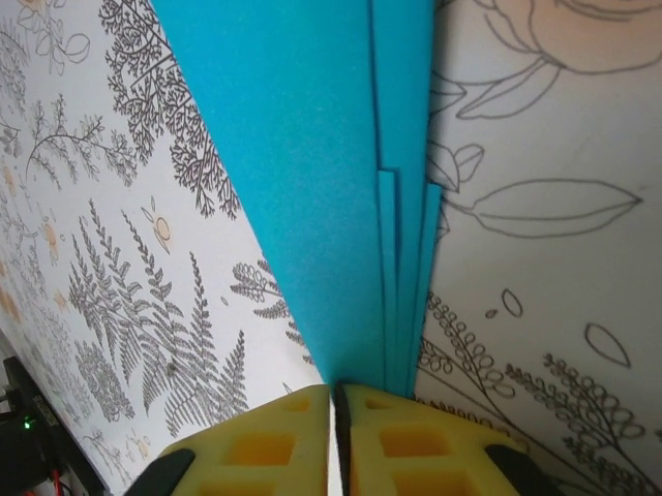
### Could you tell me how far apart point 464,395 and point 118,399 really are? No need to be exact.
20 cm

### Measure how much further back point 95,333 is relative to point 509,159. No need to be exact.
15 cm

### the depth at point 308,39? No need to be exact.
6 cm

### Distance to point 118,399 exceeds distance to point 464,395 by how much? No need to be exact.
14 cm

